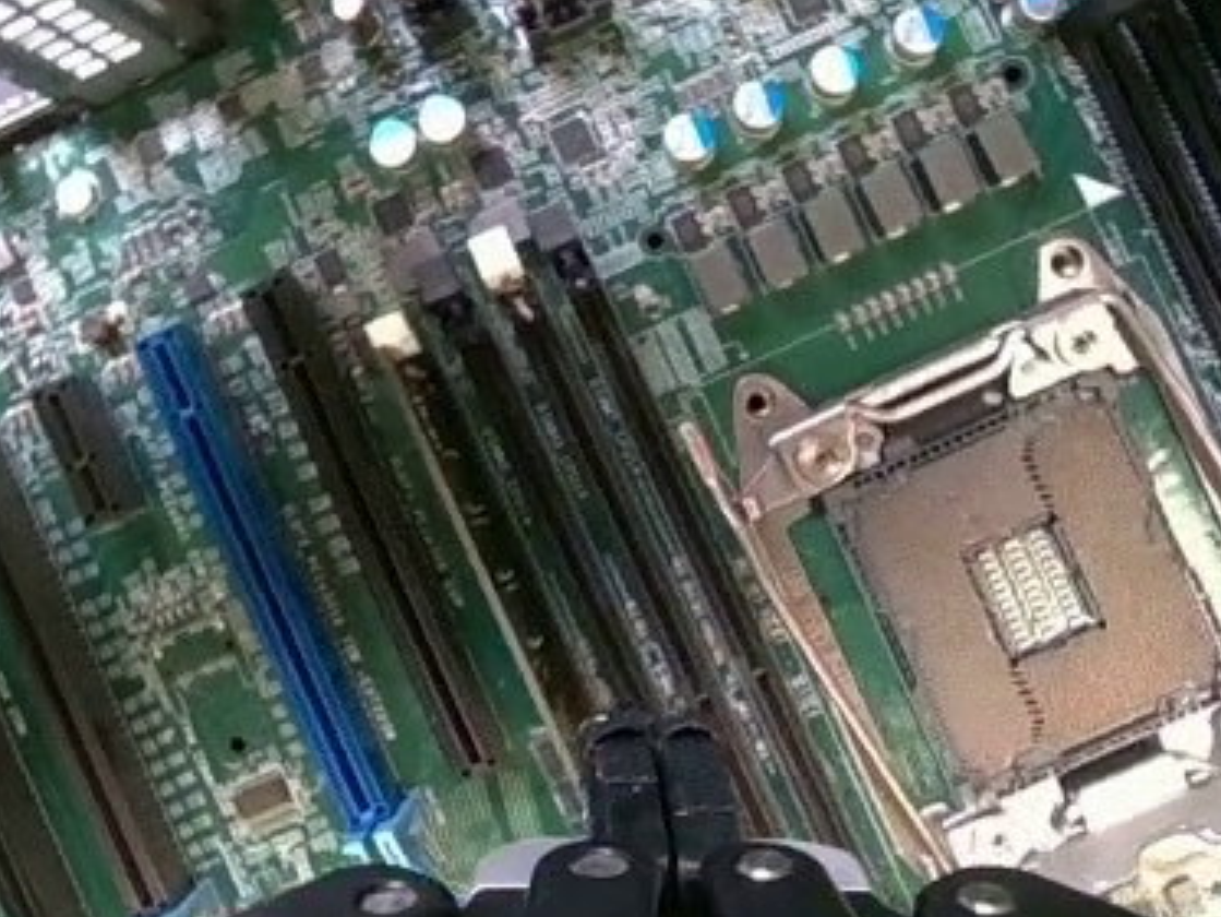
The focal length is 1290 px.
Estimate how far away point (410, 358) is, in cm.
21.0
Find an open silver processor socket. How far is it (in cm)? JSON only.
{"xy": [1022, 584], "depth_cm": 21.4}
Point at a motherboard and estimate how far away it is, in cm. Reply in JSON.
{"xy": [820, 90], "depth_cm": 21.0}
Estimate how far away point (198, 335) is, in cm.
22.4
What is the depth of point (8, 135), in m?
0.225
